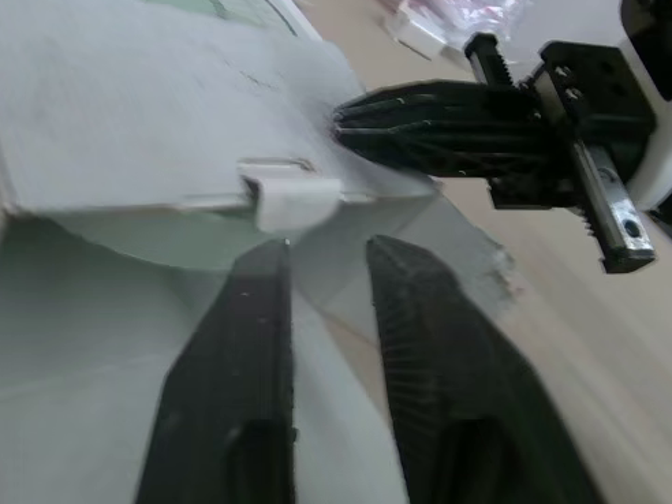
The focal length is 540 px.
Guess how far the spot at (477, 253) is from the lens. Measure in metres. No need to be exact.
0.21 m
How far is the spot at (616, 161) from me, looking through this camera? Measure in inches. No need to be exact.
7 in
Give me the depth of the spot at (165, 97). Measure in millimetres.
135 mm
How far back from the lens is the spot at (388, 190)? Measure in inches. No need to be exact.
7 in
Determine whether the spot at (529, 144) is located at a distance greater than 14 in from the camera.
no
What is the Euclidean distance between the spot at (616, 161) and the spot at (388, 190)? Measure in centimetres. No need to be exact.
8 cm
